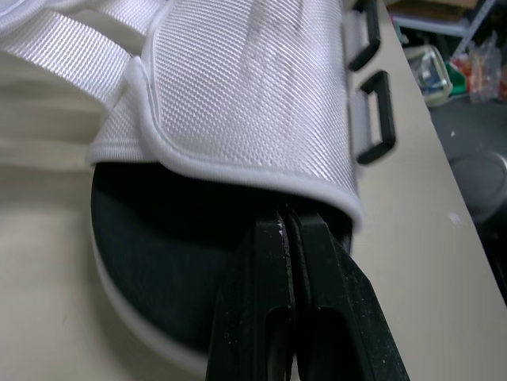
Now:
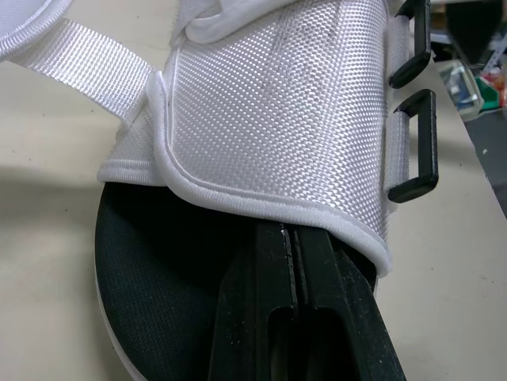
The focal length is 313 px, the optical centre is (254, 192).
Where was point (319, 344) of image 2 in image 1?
on the gripper
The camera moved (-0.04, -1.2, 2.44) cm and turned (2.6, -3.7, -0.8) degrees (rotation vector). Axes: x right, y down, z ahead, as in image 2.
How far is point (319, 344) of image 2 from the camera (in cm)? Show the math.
In image 1: it moves with the camera, so can't triangulate
Depth by eye ≈ 5.9 cm
